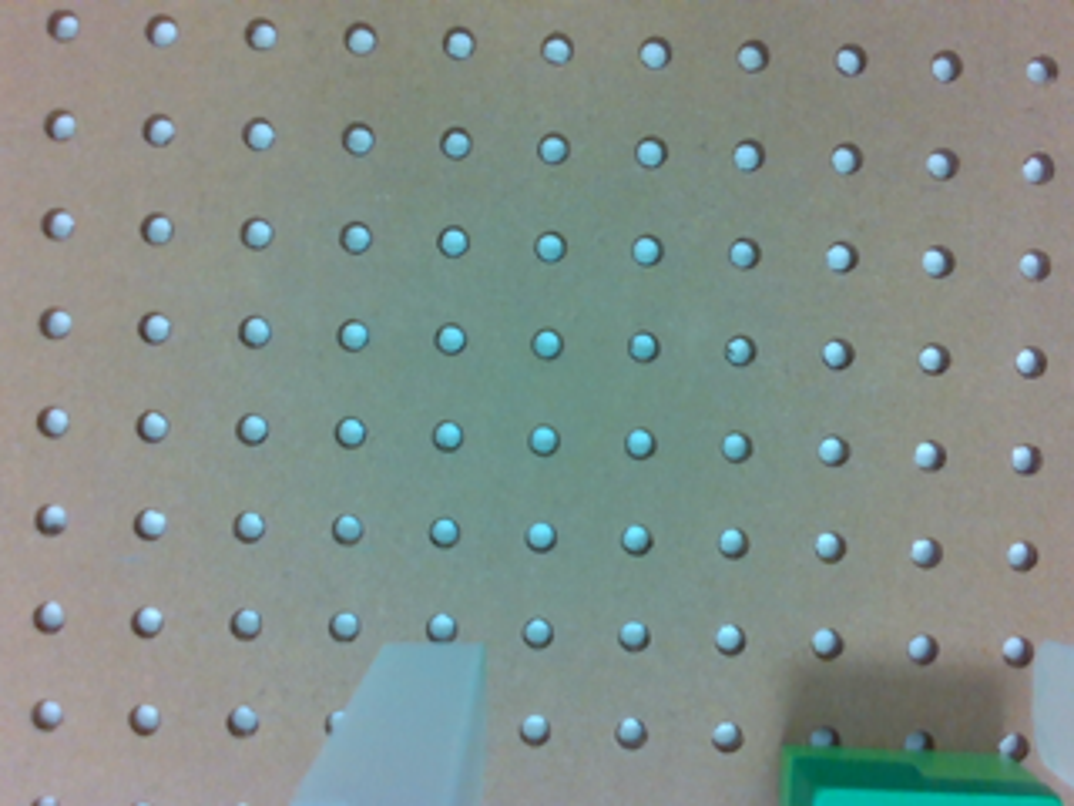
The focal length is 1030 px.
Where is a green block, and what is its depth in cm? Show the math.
Location: (914, 777)
Edges: (780, 775), (1032, 775)
Size in the image = 1032 - 780 = 252 px
Real size ≈ 6.1 cm
Distance = focal length * real size / size in the image = 1030 * 6.1 / 252 = 24.9 cm
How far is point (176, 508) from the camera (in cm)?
26.9
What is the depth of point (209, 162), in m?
0.27
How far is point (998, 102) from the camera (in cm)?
27.1
